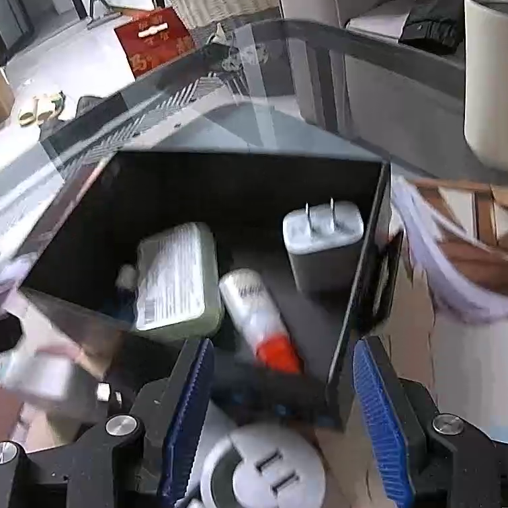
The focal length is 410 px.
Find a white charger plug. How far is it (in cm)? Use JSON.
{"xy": [323, 238], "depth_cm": 21.1}
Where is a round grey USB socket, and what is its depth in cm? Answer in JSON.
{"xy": [265, 484], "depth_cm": 16.2}
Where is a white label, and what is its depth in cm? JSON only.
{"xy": [175, 282], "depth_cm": 23.7}
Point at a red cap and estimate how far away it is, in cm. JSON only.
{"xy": [277, 353], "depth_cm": 19.9}
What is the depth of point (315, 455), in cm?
16.7
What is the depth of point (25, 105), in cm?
159.1
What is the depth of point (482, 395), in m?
0.185
